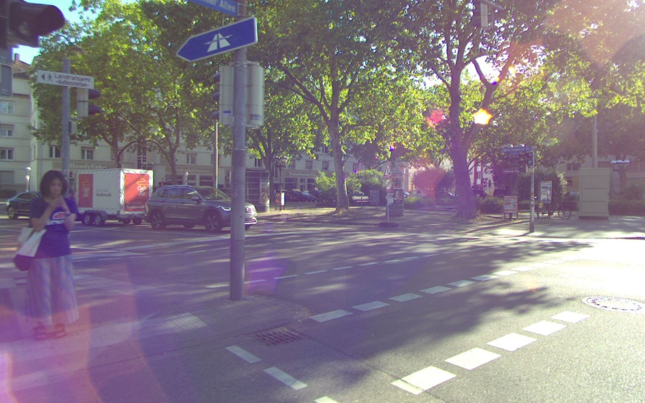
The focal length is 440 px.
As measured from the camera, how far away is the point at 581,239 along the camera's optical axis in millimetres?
13455

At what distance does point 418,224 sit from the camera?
19.5 metres

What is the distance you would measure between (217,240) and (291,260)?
4081 millimetres

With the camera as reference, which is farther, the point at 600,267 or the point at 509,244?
the point at 509,244

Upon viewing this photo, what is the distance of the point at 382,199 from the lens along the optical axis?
3978 centimetres

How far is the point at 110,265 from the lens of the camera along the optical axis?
8.55 metres

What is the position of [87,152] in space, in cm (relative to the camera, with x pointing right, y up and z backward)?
(-3040, 605, -5569)

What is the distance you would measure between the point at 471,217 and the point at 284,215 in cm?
1029

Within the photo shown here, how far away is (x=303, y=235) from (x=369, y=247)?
11.1ft

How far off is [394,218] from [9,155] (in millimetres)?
58470

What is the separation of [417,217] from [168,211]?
13323 millimetres

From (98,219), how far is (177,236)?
626 cm

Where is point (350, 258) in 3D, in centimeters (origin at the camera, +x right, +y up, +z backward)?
(60, -117, -946)

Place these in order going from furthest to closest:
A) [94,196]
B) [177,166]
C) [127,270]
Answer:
[177,166] → [94,196] → [127,270]

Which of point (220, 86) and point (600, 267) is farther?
point (600, 267)

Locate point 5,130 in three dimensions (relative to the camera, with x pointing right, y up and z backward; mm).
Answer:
(-42269, 9112, -57154)

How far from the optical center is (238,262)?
9.00 m

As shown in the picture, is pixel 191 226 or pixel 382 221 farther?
pixel 382 221

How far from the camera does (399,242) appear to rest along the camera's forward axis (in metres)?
12.3

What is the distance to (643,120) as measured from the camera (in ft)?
150

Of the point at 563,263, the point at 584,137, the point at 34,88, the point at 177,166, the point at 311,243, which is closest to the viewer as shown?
the point at 563,263

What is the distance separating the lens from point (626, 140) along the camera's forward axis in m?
53.3

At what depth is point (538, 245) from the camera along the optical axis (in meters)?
11.9
